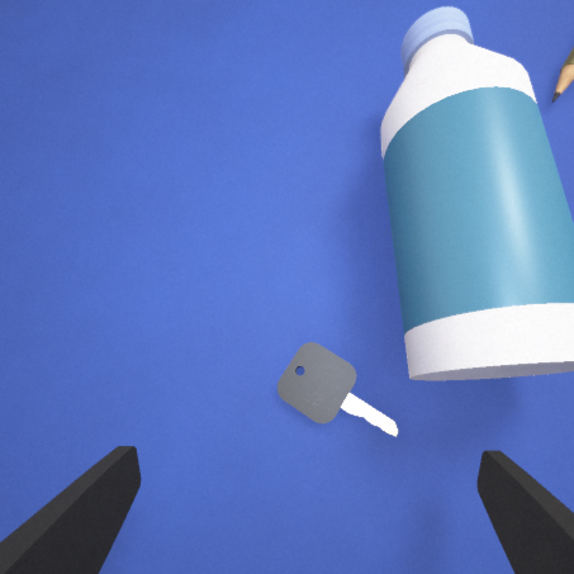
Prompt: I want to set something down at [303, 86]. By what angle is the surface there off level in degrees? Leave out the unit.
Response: 0

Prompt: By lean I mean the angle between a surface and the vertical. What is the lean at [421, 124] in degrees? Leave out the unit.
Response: 48

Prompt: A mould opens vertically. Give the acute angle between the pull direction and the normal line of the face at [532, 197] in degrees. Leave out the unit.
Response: 12

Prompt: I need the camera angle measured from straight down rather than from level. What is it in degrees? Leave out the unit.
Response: 22

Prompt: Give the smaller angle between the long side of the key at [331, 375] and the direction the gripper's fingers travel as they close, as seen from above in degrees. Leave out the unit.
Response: 32

